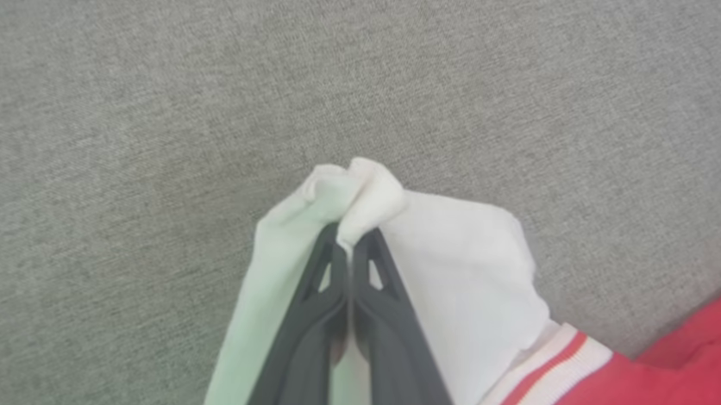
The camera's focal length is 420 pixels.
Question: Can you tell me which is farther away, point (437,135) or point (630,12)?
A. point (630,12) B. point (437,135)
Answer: A

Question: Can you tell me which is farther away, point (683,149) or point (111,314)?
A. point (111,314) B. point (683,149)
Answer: B

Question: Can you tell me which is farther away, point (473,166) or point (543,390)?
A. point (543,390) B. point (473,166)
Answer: B

